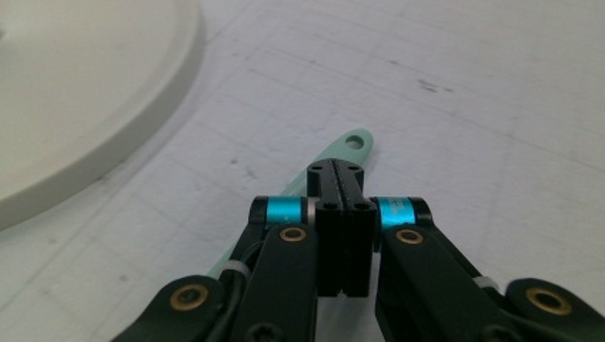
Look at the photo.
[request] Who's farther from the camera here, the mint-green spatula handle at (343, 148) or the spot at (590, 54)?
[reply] That's the spot at (590, 54).
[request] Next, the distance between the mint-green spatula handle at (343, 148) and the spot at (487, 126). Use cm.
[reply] The distance is about 6.5cm.
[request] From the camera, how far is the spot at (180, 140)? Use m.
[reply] It's about 0.129m away.
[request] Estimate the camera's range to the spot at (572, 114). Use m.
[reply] It's 0.135m away.
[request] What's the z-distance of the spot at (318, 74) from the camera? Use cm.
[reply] It's 14.9cm away.
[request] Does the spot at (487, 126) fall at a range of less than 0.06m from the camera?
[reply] no
